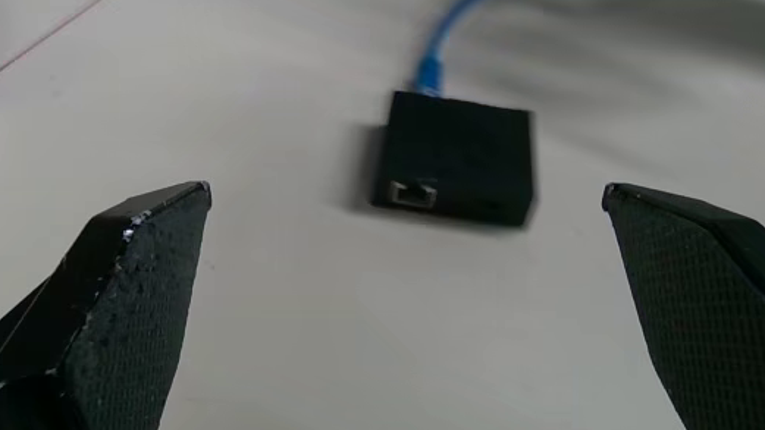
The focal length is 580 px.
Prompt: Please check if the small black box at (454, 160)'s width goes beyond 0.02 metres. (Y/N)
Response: Y

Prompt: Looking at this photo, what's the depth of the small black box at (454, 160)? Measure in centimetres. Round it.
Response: 20 centimetres

